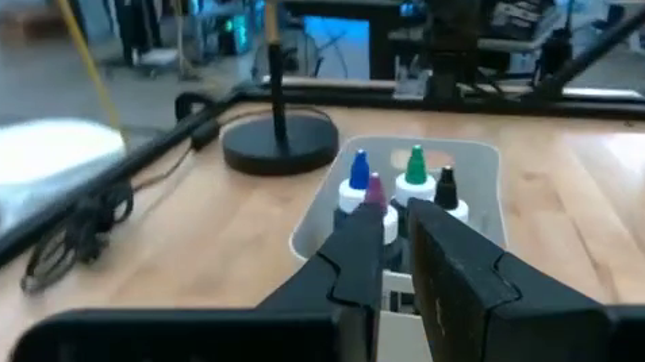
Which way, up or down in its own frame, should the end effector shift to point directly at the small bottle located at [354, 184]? down
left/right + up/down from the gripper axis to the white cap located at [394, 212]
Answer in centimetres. right 1.6 cm and down 8.1 cm
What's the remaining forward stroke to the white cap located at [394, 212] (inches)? 5.5 in
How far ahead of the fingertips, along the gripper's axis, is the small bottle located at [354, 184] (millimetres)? 164 mm
